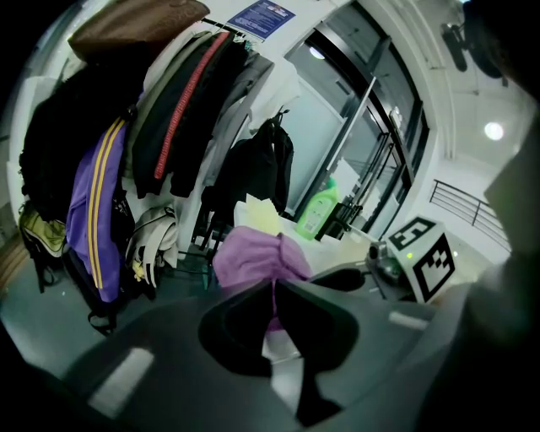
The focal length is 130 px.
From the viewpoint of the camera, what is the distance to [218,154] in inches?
16.47

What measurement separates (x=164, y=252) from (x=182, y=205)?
1.048 ft

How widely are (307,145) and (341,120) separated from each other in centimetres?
56.7

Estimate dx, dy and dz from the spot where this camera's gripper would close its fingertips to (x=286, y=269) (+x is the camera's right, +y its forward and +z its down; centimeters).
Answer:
(1.0, 7.5, 2.9)

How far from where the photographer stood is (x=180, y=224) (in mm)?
781

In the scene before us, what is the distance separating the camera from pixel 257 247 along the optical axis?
19.9 cm

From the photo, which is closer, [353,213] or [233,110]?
[233,110]

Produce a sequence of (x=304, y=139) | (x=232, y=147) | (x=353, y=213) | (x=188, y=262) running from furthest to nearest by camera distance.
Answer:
(x=353, y=213)
(x=304, y=139)
(x=188, y=262)
(x=232, y=147)

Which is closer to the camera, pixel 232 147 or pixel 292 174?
pixel 232 147

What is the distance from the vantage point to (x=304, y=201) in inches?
53.47

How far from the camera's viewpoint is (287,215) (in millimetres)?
1496

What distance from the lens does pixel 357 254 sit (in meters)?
0.363

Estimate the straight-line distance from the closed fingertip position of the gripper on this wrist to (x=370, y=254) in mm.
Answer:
129

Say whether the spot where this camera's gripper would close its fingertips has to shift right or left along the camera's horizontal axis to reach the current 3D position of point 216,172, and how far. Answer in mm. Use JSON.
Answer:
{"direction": "left", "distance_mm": 236}

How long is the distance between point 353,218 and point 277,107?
1.820 metres

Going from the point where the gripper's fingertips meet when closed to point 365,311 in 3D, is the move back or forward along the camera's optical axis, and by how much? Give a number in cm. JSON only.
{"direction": "back", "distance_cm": 6.8}

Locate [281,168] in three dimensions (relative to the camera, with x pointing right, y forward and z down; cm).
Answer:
(3.4, 60.3, -23.2)

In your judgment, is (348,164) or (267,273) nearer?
(267,273)

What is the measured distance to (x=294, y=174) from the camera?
1.287m

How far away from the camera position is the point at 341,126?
45.99 inches

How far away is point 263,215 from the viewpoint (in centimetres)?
35.0

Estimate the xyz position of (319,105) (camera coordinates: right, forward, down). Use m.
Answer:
(0.460, 1.022, -1.133)

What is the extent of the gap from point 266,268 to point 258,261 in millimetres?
15

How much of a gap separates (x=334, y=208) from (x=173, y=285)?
3.640 ft

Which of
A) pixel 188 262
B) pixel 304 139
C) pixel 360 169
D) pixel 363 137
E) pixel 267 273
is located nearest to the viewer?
pixel 267 273

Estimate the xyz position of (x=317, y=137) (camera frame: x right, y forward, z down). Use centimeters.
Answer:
(45.3, 117.8, -81.4)

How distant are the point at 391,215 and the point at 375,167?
5.513ft
